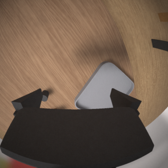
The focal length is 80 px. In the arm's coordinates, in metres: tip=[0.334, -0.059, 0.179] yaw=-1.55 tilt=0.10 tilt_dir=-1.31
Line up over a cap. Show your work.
Cap: pixel (45, 95)
Going straight down, the gripper lands at: (72, 70)
Gap right in the image ≈ -0.068 m
Gap up in the image ≈ -0.050 m
Image right, in the arm's axes = (cos(yaw), sin(yaw)) = (cos(-1.55), sin(-1.55)) = (0.021, -1.000)
Image up, in the arm's axes = (-sin(yaw), cos(yaw)) = (1.000, 0.021)
Move = gap right · image right + gap up · image up = -0.068 · (0.021, -1.000) + (-0.050) · (1.000, 0.021) = (-0.051, 0.067) m
Goal = tip + move = (0.334, -0.059) + (-0.051, 0.067) = (0.283, 0.008) m
Distance to move = √((-0.051)² + 0.067²) = 0.084 m
Lined up before moving (within 0.02 m)? 0.084 ≥ 0.02, so no
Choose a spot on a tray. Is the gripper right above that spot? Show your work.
Tray: pixel (103, 87)
Going straight down, the gripper lands at: (72, 70)
Gap right in the image ≈ 0.081 m
Gap up in the image ≈ -0.048 m
Image right, in the arm's axes = (cos(yaw), sin(yaw)) = (cos(-1.55), sin(-1.55)) = (0.021, -1.000)
Image up, in the arm's axes = (-sin(yaw), cos(yaw)) = (1.000, 0.021)
Move = gap right · image right + gap up · image up = 0.081 · (0.021, -1.000) + (-0.048) · (1.000, 0.021) = (-0.046, -0.082) m
Goal = tip + move = (0.334, -0.059) + (-0.046, -0.082) = (0.288, -0.141) m
Distance to move = √((-0.046)² + (-0.082)²) = 0.094 m
Lined up (within 0.02 m)? 0.094 ≥ 0.02, so no
